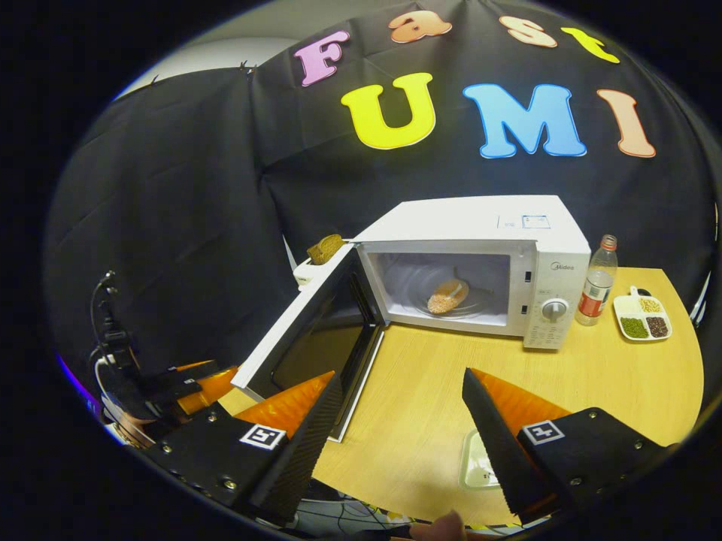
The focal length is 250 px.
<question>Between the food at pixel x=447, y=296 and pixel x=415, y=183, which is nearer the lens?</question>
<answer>the food at pixel x=447, y=296</answer>
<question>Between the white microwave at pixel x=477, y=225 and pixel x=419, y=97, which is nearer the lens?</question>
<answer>the white microwave at pixel x=477, y=225</answer>
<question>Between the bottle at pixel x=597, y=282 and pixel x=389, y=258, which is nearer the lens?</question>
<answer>the bottle at pixel x=597, y=282</answer>
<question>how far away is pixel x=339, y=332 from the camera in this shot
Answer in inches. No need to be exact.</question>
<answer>15 inches</answer>
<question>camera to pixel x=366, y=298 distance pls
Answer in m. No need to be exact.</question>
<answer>0.49 meters</answer>
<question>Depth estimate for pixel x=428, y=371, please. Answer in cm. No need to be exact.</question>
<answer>40 centimeters</answer>
